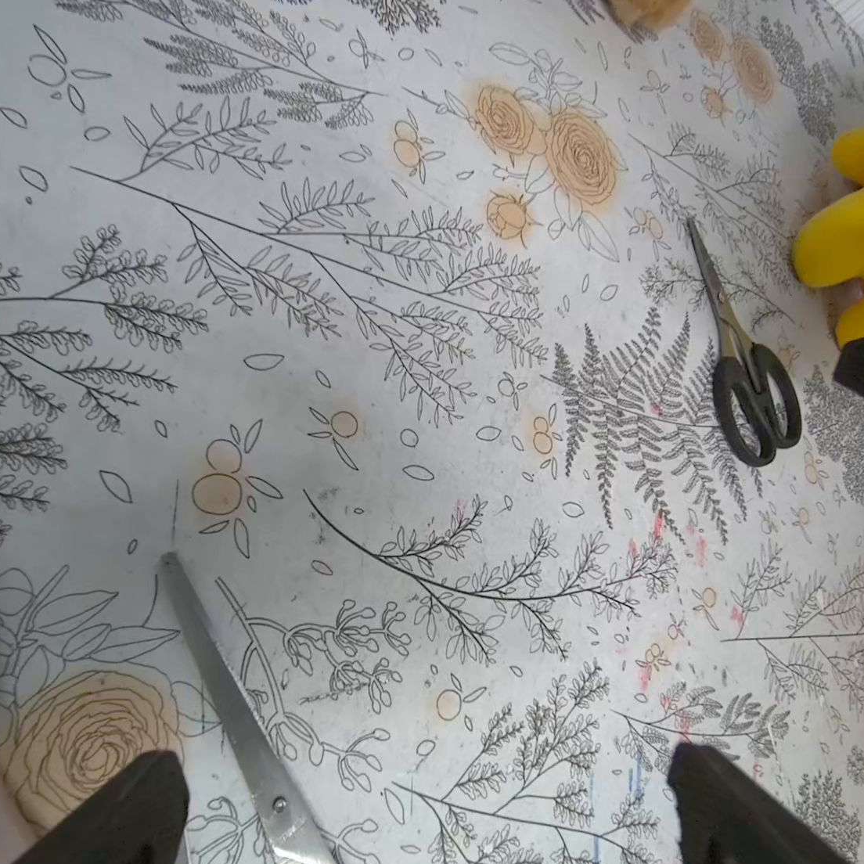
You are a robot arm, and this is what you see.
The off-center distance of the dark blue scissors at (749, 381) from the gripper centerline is 0.16 m to the right.
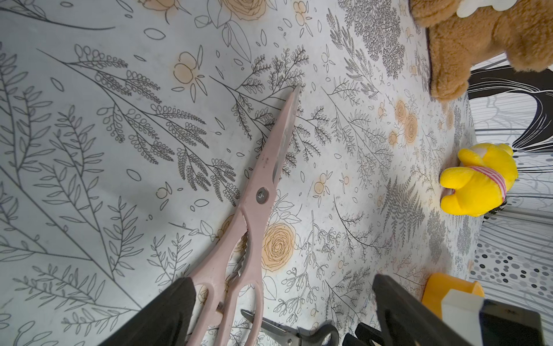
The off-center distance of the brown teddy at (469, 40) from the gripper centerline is 0.25 m to the right.
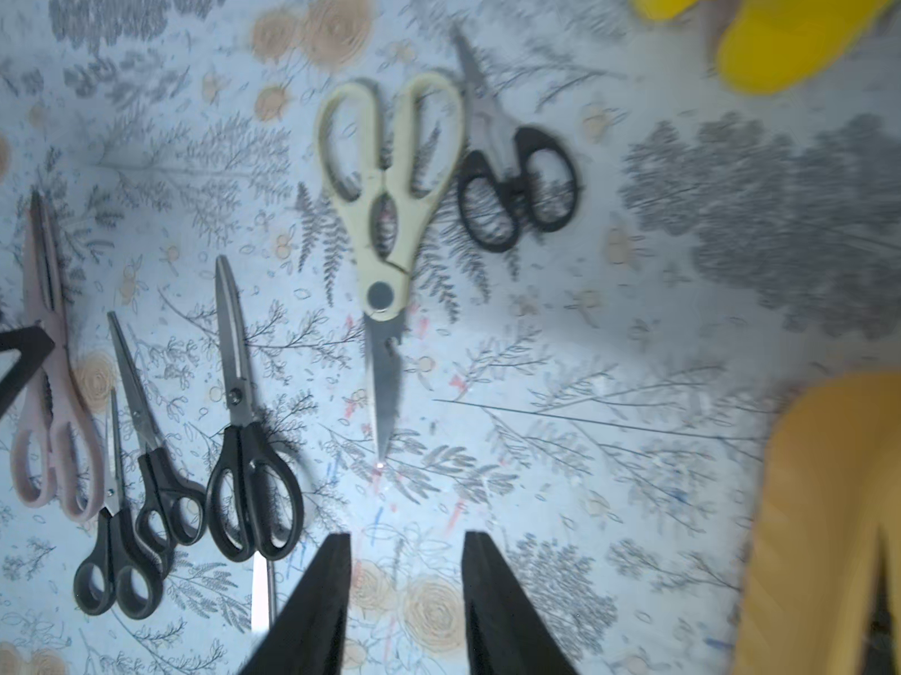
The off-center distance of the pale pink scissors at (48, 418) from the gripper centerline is 0.25 m to the left.
